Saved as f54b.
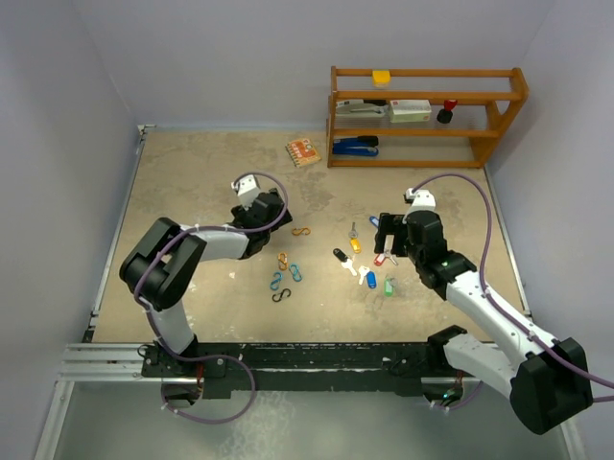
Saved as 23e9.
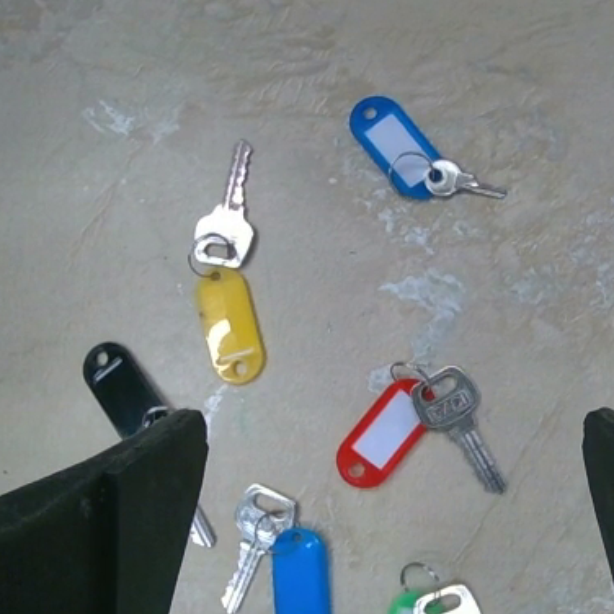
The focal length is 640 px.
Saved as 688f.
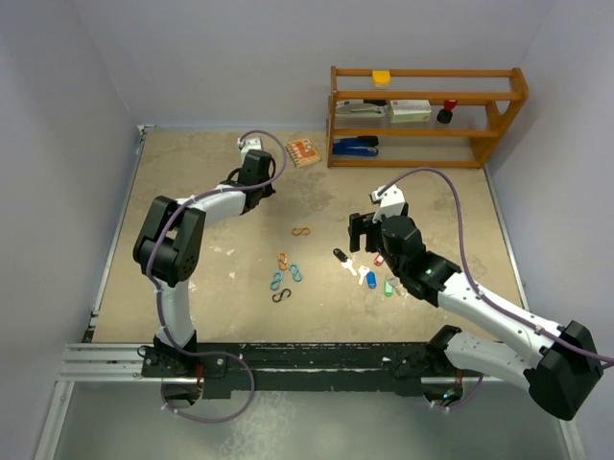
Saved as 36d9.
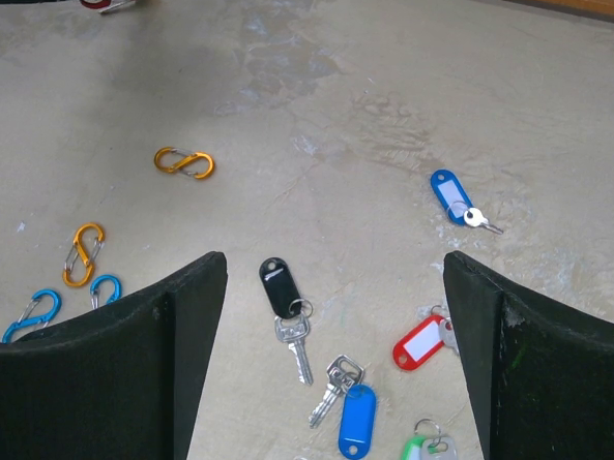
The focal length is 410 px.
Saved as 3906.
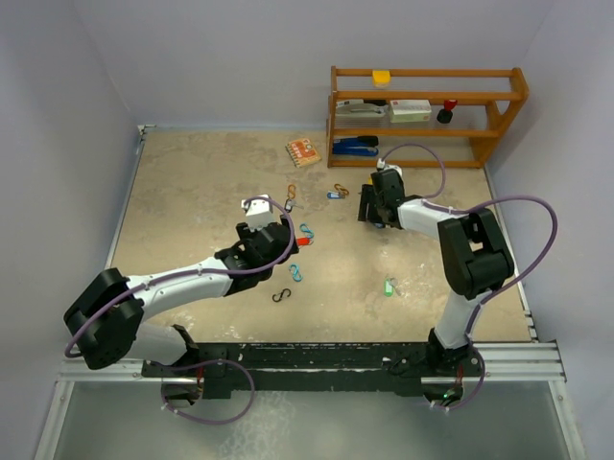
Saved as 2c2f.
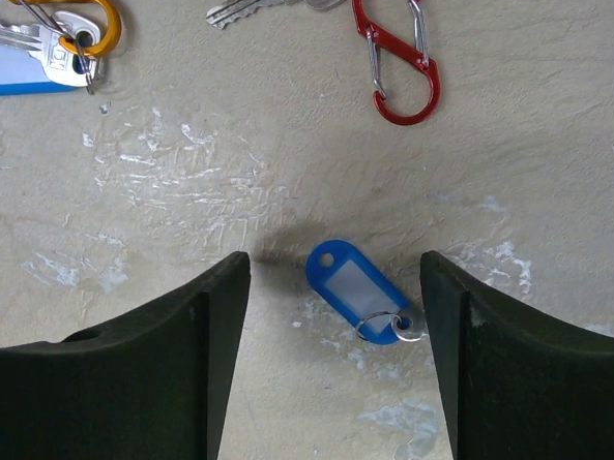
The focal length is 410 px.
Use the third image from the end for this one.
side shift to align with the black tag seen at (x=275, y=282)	Left 45 millimeters
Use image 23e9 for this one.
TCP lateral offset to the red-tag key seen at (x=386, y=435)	Left 3 millimeters
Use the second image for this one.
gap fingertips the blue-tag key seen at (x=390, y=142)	147 millimeters
